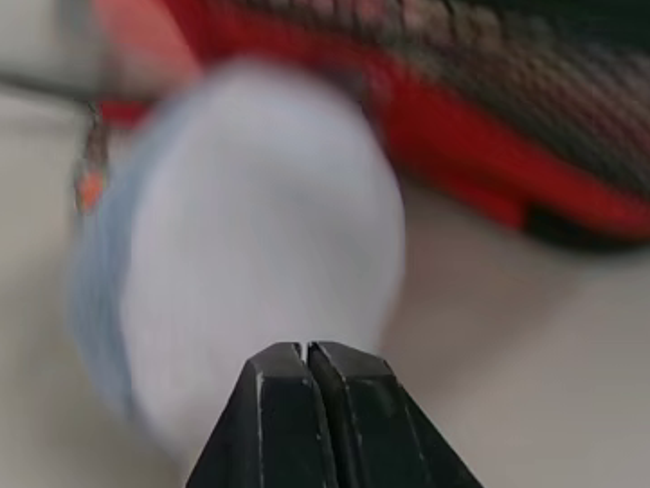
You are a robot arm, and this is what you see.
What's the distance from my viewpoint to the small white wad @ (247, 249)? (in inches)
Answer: 4.9
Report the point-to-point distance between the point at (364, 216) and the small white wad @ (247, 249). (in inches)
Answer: 1.0
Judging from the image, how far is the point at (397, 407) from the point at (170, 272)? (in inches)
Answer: 2.3
